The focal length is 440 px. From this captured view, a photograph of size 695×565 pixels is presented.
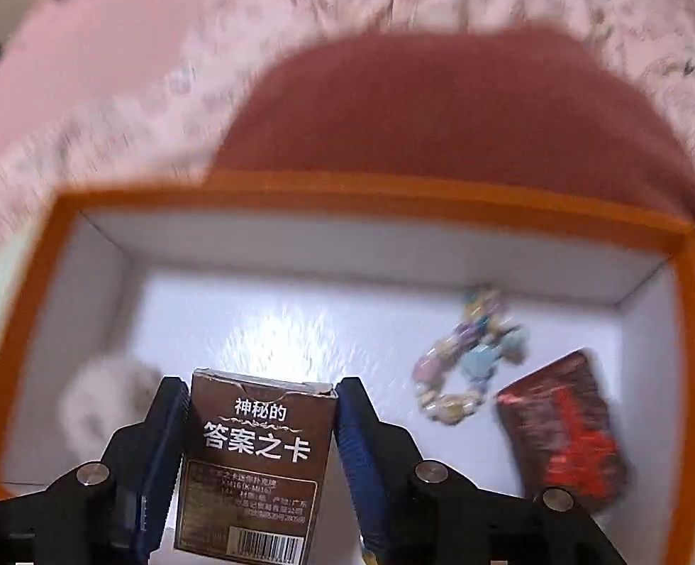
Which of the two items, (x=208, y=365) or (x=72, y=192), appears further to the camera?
(x=208, y=365)

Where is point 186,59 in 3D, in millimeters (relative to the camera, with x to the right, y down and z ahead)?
(-185, -275, 458)

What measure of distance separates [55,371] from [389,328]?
143mm

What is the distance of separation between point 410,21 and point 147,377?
1.261 feet

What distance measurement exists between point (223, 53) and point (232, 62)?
0.028m

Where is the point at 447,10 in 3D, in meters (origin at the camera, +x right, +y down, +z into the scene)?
(0.110, -0.257, 0.357)

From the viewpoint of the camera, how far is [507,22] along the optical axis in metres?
0.352

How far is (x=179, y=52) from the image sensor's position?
516mm

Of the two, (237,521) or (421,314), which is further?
(421,314)

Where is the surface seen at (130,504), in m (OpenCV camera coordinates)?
(-0.036, 0.039, 0.062)

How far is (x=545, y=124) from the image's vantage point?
18.5 centimetres

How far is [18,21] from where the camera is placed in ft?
2.854

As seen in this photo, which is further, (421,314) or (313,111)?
(313,111)

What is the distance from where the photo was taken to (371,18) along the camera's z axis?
1.312 feet

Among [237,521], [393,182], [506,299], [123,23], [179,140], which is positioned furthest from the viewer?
[123,23]

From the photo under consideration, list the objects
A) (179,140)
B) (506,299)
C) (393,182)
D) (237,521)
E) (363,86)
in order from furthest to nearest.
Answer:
(179,140)
(363,86)
(506,299)
(393,182)
(237,521)

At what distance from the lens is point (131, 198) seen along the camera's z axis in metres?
0.144

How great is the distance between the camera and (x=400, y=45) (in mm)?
217

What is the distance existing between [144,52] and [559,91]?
59.5 centimetres

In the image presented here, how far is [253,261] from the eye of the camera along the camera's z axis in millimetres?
178

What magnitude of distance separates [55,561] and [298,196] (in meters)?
0.117

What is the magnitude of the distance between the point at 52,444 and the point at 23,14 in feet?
4.537

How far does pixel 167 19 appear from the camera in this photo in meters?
0.575
